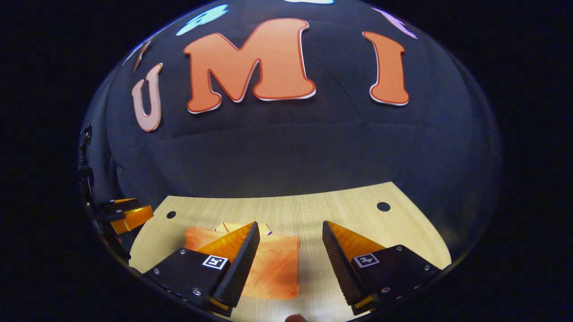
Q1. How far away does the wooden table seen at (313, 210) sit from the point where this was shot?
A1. 0.443 metres

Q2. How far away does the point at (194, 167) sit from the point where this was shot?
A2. 0.442 metres

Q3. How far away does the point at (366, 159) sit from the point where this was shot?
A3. 0.424 metres

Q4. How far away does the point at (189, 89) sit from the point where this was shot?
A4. 0.280 metres

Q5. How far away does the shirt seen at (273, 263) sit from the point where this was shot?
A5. 0.260 metres

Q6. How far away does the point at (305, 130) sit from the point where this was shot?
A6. 0.366 metres

